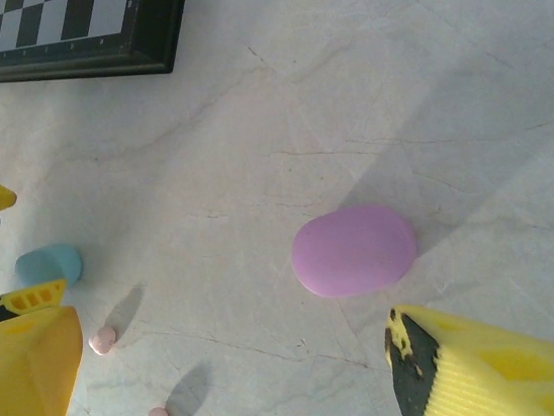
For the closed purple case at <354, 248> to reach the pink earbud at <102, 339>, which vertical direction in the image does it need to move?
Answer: down
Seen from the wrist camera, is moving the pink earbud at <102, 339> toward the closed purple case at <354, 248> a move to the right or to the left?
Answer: right
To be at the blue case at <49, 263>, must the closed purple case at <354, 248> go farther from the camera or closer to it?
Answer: farther
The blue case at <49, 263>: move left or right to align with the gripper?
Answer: right
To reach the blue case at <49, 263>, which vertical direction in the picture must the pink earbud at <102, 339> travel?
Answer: up
